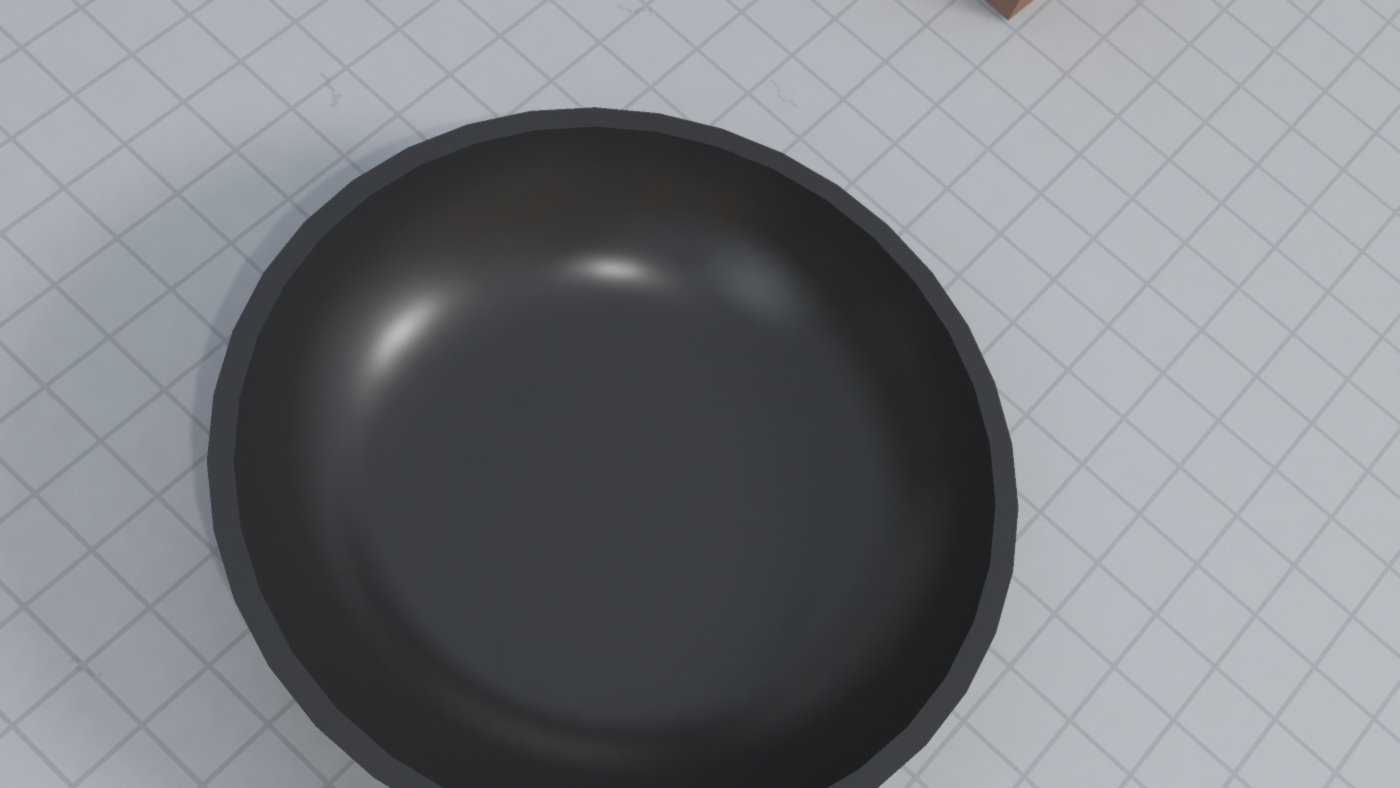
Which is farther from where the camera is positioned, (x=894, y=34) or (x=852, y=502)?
(x=894, y=34)

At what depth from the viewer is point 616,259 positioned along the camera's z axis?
256 millimetres

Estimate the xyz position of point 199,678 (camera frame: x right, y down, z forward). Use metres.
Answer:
(-0.061, 0.034, 0.229)

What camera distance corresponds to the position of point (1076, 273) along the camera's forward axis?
11.00 inches

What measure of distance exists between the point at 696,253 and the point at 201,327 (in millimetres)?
66

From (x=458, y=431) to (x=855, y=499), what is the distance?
0.053 meters

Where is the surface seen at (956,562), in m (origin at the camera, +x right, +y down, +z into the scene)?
(0.032, 0.021, 0.237)

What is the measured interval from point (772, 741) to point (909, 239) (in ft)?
0.271

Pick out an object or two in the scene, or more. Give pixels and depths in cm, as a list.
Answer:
- bowl (611, 467): 24.7 cm

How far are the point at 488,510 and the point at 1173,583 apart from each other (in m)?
0.095

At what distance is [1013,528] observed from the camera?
0.235 m

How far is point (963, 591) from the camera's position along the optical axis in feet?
0.766

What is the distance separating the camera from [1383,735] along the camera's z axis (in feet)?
0.843

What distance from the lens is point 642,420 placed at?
25.1 cm

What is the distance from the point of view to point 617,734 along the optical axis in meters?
0.231

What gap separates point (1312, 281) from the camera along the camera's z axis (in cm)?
28.7

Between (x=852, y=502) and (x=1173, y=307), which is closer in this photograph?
(x=852, y=502)
